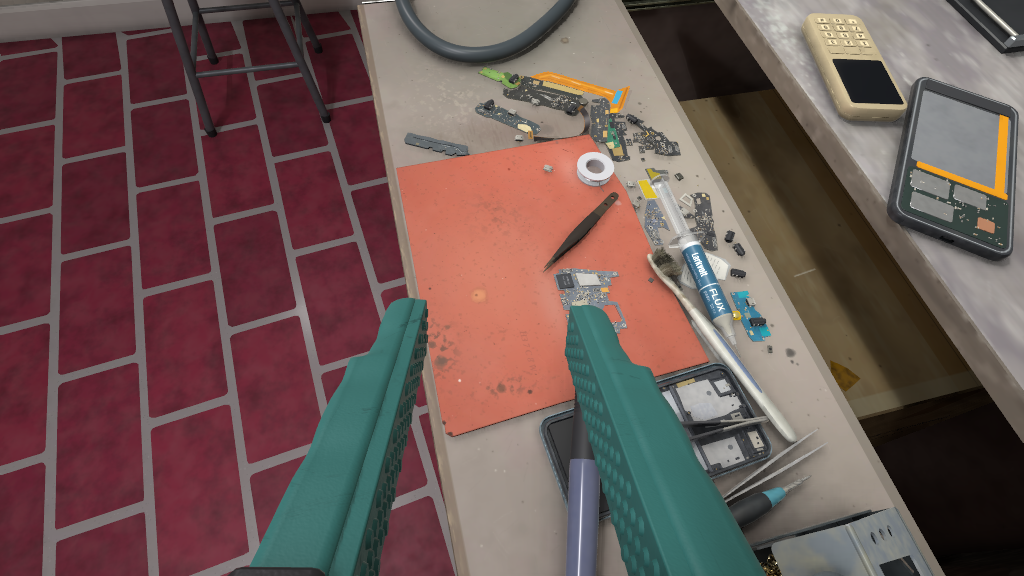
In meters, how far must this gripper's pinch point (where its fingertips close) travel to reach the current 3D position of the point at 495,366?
0.260

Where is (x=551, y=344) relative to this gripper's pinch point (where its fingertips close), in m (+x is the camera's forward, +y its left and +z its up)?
(0.267, -0.036, -0.033)

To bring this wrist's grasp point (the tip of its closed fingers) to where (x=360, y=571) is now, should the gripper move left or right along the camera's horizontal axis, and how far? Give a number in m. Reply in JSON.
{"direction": "left", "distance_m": 0.017}

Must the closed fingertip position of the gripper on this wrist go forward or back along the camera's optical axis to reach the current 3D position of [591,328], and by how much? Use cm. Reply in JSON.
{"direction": "back", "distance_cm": 1.8}

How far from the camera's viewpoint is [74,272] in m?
1.224

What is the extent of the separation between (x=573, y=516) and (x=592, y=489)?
21mm

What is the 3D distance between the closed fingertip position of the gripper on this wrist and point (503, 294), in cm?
28.7

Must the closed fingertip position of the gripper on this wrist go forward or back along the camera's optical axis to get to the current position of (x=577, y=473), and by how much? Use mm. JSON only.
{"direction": "forward", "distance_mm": 194}

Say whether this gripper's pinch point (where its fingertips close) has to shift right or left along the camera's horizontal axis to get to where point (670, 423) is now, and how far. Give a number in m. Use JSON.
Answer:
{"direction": "right", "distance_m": 0.036}

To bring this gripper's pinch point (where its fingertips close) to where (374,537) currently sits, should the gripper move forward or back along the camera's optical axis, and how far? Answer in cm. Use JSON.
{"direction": "back", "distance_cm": 8.2}

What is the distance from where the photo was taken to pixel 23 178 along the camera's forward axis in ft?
4.414

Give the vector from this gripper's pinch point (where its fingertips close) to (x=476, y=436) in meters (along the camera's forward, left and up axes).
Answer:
(0.229, 0.022, -0.097)

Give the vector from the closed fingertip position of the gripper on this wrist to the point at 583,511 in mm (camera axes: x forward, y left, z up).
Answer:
(182, -51, -132)

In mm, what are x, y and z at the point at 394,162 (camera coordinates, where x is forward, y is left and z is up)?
(524, 114, 121)

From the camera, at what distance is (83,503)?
39.02 inches

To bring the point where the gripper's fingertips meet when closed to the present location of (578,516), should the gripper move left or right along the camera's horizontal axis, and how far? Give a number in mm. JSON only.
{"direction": "right", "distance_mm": 47}

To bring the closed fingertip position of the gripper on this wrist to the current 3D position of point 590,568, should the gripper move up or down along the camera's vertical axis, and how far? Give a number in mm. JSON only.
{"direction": "down", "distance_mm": 163}

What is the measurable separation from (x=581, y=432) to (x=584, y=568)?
83 millimetres

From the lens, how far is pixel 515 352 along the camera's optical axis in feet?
1.409
